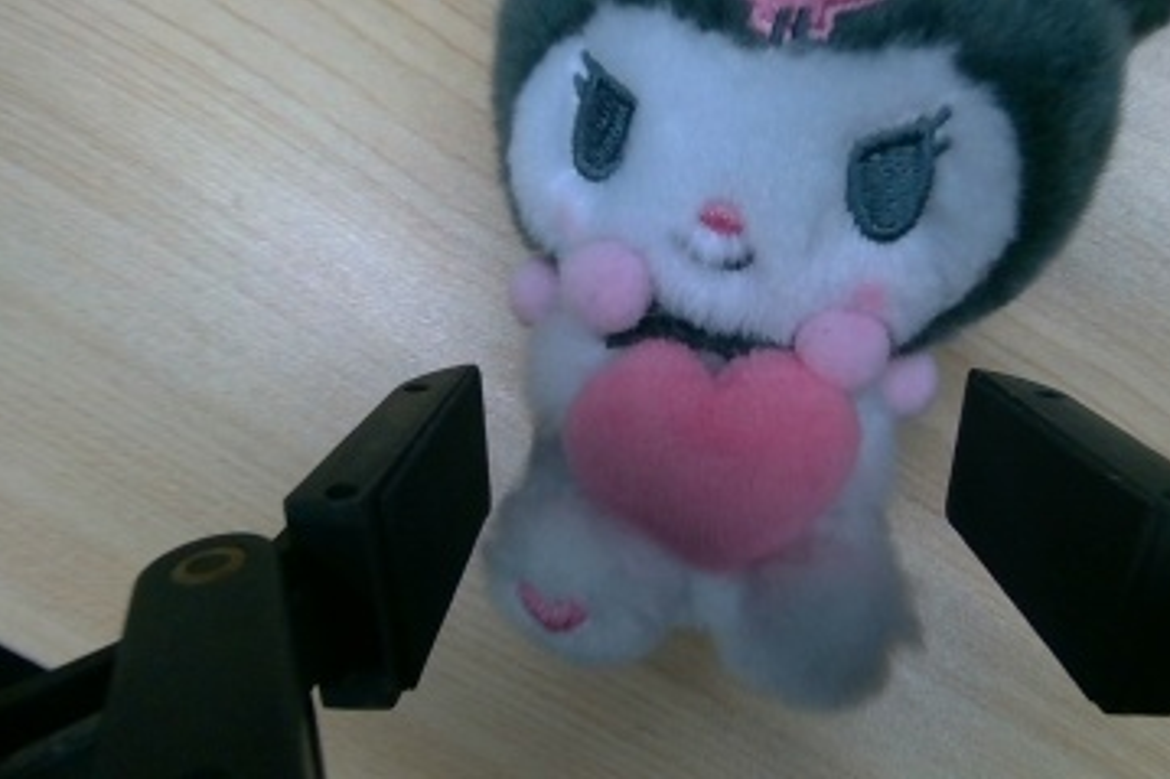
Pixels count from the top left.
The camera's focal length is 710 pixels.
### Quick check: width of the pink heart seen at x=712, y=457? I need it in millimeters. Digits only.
28

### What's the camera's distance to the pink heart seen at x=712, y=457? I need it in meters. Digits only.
0.073

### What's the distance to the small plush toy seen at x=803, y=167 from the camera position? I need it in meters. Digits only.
0.070

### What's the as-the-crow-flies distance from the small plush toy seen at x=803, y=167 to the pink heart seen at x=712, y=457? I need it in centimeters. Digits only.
3.0

